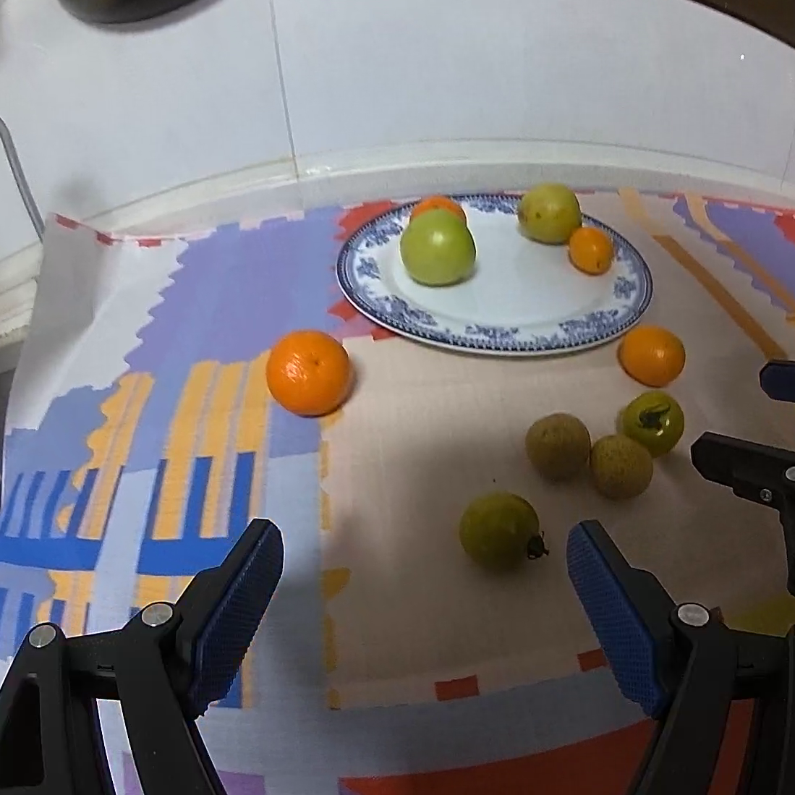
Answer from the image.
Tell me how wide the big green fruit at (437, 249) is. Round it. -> 5 centimeters.
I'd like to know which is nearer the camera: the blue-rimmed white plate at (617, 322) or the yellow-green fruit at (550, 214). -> The blue-rimmed white plate.
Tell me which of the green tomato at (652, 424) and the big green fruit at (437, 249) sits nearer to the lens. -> The green tomato.
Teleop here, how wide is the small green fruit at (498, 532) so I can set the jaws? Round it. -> 3 centimeters.
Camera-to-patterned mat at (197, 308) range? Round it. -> 29 centimeters.
